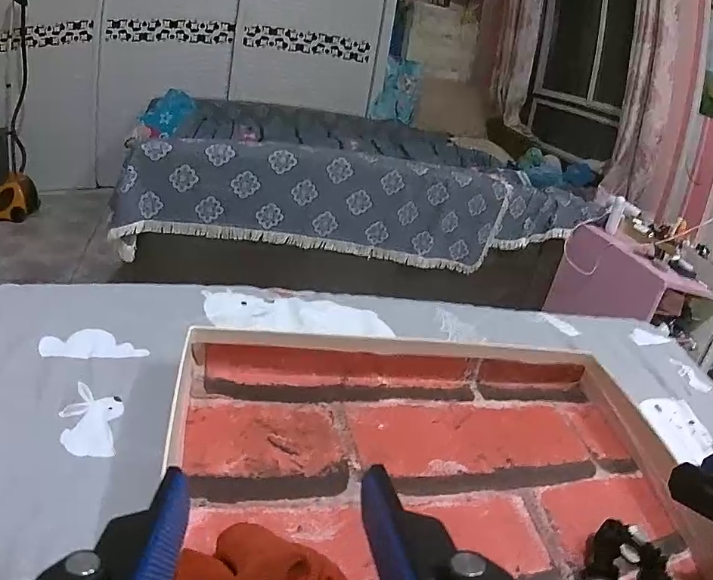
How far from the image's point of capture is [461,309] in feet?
1.530

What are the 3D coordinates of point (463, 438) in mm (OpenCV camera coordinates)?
(73, 95, 292)

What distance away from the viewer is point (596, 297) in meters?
1.684

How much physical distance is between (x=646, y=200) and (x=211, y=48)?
112.60 inches

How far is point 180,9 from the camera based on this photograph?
2624 millimetres

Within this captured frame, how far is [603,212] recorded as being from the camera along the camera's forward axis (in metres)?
1.852

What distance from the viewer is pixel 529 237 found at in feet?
5.743

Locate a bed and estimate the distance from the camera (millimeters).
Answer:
[310,198], 1407 millimeters

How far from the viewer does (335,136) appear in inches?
110.42

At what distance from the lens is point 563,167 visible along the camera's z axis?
282.8 cm

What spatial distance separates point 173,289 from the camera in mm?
388

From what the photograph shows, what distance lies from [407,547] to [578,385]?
1.172ft

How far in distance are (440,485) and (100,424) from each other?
203mm

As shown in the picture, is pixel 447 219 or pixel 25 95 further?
pixel 25 95

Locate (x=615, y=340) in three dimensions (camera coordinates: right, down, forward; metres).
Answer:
(0.309, 0.048, 0.488)

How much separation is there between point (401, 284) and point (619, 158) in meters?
1.572

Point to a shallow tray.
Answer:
(185, 389)

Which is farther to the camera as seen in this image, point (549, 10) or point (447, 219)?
point (549, 10)

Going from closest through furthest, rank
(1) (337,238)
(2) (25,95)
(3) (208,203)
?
(3) (208,203) → (1) (337,238) → (2) (25,95)
